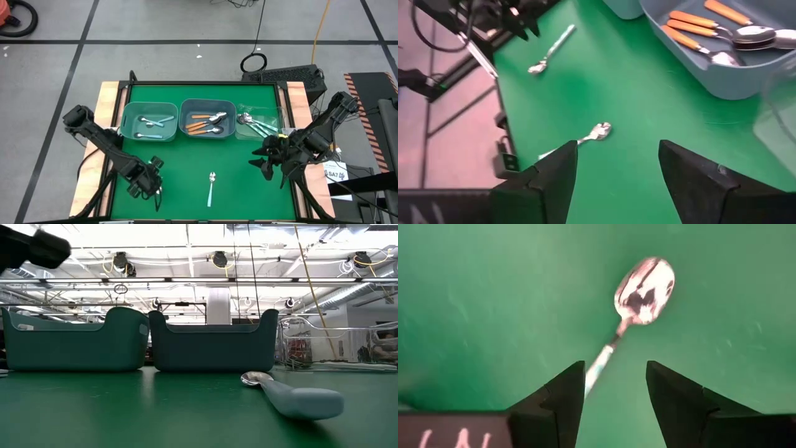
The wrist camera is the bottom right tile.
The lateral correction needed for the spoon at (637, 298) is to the right.
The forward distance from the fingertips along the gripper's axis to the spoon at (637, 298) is 5.5 cm.
